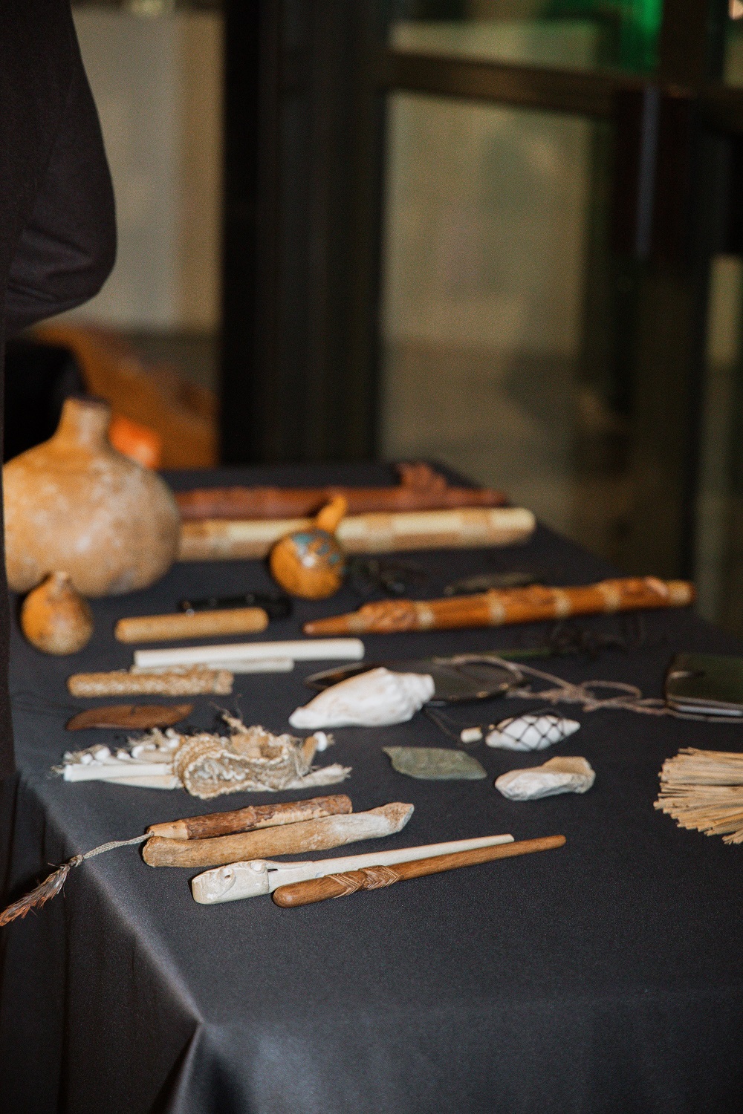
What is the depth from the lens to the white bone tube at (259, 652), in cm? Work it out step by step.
Opposite edges: (134, 665), (363, 649)
True size across the line of sight ~ 24.7 cm
Size in pixels = sqrt((363 - 134)**2 + (665 - 649)**2) = 230 px
Focal length ~ 2490 px
Distance = focal length * true size / size in pixels = 2490 * 24.7 / 230 = 267.4 cm
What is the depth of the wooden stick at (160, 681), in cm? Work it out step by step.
Opposite edges: (66, 685), (233, 680)
True size across the line of sight ~ 17.4 cm
Size in pixels = sqrt((233 - 66)**2 + (685 - 680)**2) = 167 px
Distance = focal length * true size / size in pixels = 2490 * 17.4 / 167 = 259.4 cm
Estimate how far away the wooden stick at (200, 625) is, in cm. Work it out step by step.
Opposite edges: (114, 631), (268, 618)
True size across the line of sight ~ 17.2 cm
Size in pixels = sqrt((268 - 114)**2 + (631 - 618)**2) = 155 px
Distance = focal length * true size / size in pixels = 2490 * 17.2 / 155 = 276.3 cm
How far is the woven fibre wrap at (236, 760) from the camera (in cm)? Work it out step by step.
Opposite edges: (173, 765), (315, 749)
True size across the line of sight ~ 13.7 cm
Size in pixels = sqrt((315 - 173)**2 + (765 - 749)**2) = 143 px
Distance = focal length * true size / size in pixels = 2490 * 13.7 / 143 = 238.6 cm
